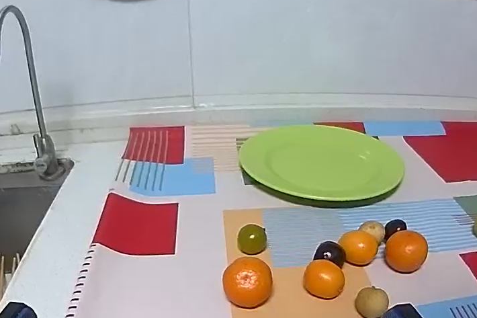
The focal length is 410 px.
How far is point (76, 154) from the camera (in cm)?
62.0
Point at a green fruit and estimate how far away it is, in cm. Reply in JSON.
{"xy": [249, 237], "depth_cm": 38.5}
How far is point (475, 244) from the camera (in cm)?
37.9
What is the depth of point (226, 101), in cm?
64.8
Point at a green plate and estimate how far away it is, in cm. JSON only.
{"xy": [309, 161], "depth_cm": 54.8}
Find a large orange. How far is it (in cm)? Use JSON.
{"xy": [324, 280], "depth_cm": 32.5}
